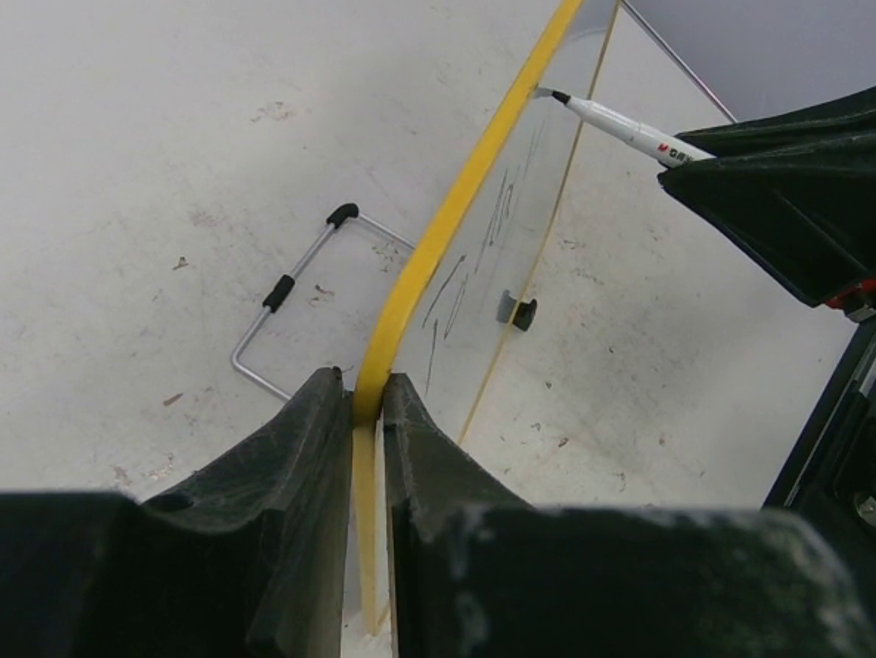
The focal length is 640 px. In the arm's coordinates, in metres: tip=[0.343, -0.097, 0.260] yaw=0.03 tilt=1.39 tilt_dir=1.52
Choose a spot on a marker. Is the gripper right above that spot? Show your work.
Marker: pixel (639, 134)
Where the gripper would land: (208, 539)
Offset right in the image ≈ 0.113 m
Offset up in the image ≈ 0.123 m
Image right, in the arm's axes = (cos(yaw), sin(yaw)) = (cos(0.03), sin(0.03)) = (1.000, 0.030)
Image up, in the arm's axes = (-sin(yaw), cos(yaw)) = (-0.030, 1.000)
Move = offset right · image right + offset up · image up = 0.113 · (1.000, 0.030) + 0.123 · (-0.030, 1.000) = (0.109, 0.126) m
Target = tip + move = (0.343, -0.097) + (0.109, 0.126) = (0.452, 0.029) m
Length of the move = √(0.109² + 0.126²) = 0.167 m
Lined up (within 0.02 m)? 0.167 ≥ 0.02, so no
